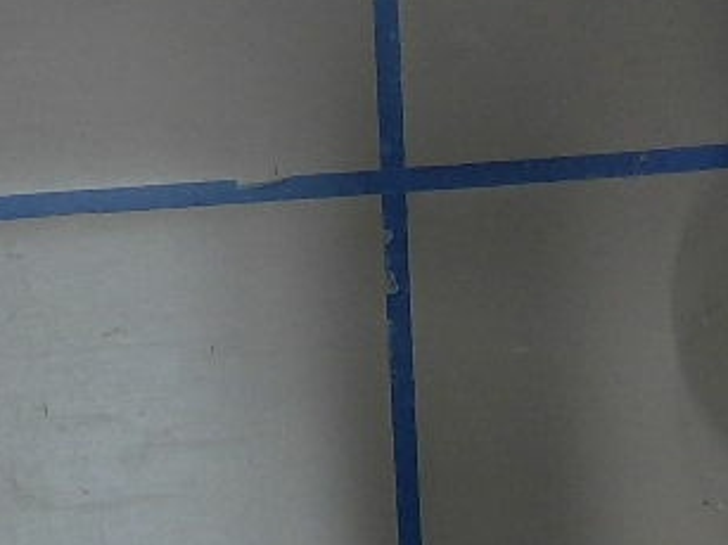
please estimate depth for the surface at (406,152)
Round it. Use a full sentence.
Answer:
The surface at (406,152) sits 0.46m from the camera.
How far is the surface at (439,81) from me, looking through this camera? Round it. Use a full sentence.
Answer:
The surface at (439,81) is at a depth of 0.46m.
Can you tell how far the surface at (655,401) is from the camera? Round it. Use a full sentence.
Answer:
The surface at (655,401) lies at roughly 0.48m from the camera.
depth from camera for the surface at (620,467)
Round it. Use a full sentence.
Answer:
The distance from the camera to the surface at (620,467) comes out to 0.48m.
Let me know the depth of the surface at (243,48). Round it. Use a full sentence.
Answer:
The distance from the camera to the surface at (243,48) comes out to 0.45m.
Distance between the surface at (406,152) and the surface at (439,81) please
Round it. Use a full sentence.
Answer:
The distance separating the surface at (406,152) and the surface at (439,81) is roughly 0.03m.
